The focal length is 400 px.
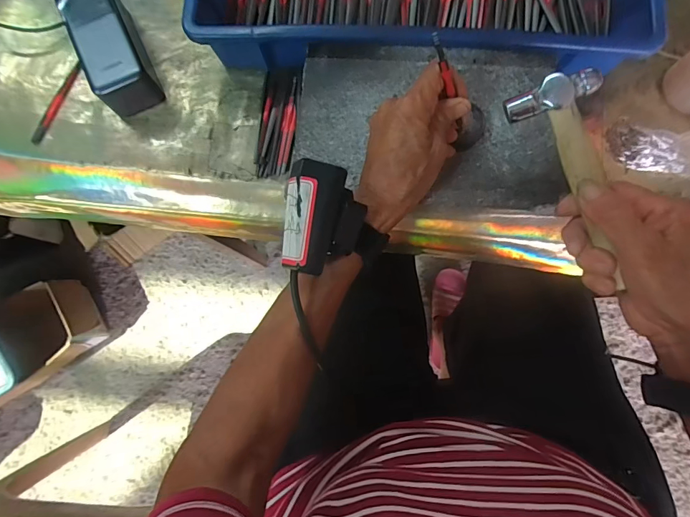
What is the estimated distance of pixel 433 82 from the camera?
0.861 ft

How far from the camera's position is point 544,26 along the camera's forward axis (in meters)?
0.384

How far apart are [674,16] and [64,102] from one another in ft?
2.144

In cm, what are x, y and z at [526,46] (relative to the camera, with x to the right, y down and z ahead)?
(16.4, -19.2, 35.9)

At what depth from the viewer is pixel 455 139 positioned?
32.6 centimetres

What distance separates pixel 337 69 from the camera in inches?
14.24

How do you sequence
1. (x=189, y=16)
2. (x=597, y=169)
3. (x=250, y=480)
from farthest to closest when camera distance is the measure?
(x=189, y=16) → (x=597, y=169) → (x=250, y=480)

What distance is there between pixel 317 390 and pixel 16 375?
25.13 inches

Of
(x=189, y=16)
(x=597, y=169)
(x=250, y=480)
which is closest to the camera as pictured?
(x=250, y=480)

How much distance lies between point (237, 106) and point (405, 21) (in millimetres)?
191

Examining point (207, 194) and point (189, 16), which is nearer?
point (189, 16)

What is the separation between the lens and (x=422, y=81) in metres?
0.261

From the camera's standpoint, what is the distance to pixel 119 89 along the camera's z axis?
1.238 ft

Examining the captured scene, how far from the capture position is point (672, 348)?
9.68 inches

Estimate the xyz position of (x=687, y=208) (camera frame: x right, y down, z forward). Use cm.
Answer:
(20.6, -3.1, 24.4)

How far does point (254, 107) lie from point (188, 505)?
14.03 inches

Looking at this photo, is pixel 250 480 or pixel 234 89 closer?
pixel 250 480

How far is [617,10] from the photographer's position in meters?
0.386

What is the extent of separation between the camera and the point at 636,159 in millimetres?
402

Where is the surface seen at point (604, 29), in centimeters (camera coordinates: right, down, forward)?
(25.9, -22.9, 39.6)

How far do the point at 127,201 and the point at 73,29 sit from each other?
170 millimetres

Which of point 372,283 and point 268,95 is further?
point 372,283
